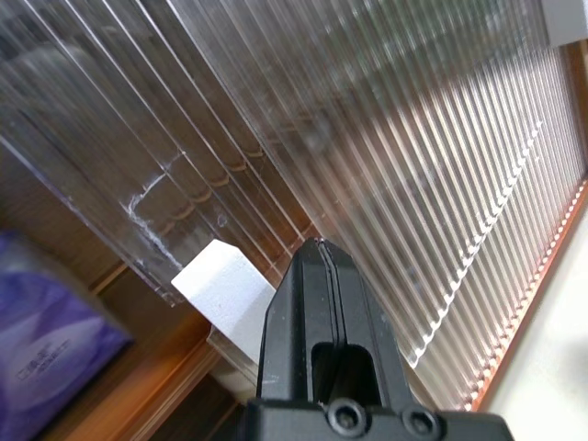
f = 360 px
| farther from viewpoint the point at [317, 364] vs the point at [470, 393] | The point at [470, 393] |
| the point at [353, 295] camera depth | 0.077 meters |
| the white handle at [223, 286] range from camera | 0.085 meters |
